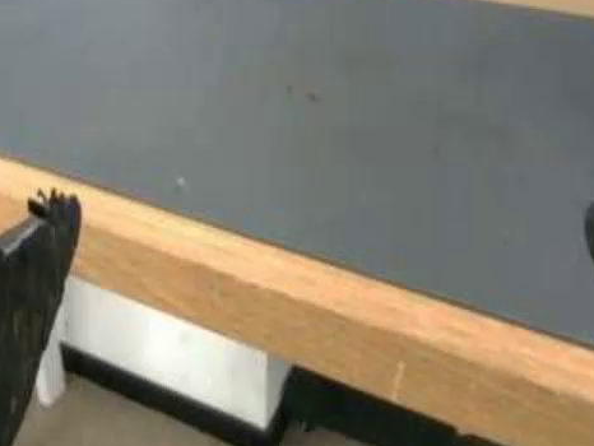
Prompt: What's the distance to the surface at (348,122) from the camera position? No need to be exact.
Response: roughly 359 mm

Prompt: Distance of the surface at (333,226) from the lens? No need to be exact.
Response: roughly 277 mm

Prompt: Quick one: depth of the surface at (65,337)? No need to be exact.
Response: roughly 1379 mm

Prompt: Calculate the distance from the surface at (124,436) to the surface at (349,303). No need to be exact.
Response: roughly 1147 mm

